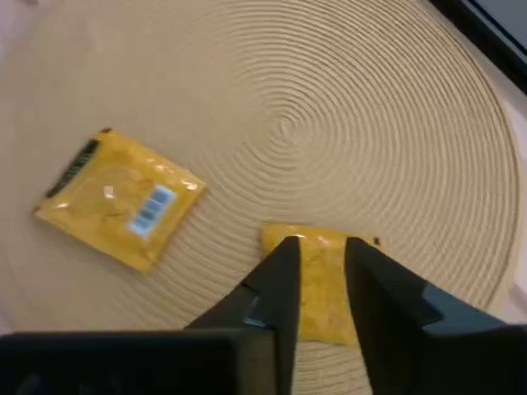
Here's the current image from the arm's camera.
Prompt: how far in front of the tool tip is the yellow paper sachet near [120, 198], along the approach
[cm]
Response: 9.5 cm from the fingertips.

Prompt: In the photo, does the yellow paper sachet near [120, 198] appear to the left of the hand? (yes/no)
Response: Yes

